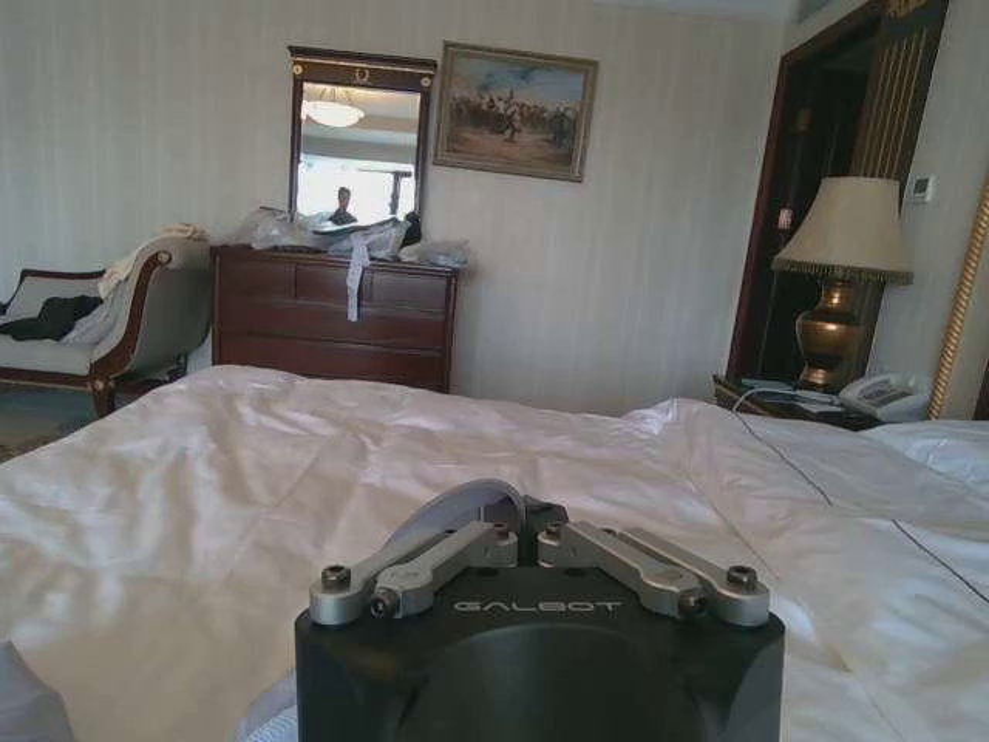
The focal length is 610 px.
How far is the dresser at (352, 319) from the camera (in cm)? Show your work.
Actual span ≈ 114.9 cm
Opposite edges: (215, 304), (453, 331)
Apparent span = sqrt((453 - 215)^2 + (331 - 304)^2) = 240 px
Distance from the camera = focal length * actual span / apparent span = 610 * 114.9 / 240 = 292.0 cm
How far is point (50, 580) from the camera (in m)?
0.577
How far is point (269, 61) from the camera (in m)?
3.135
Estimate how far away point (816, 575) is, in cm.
68.4
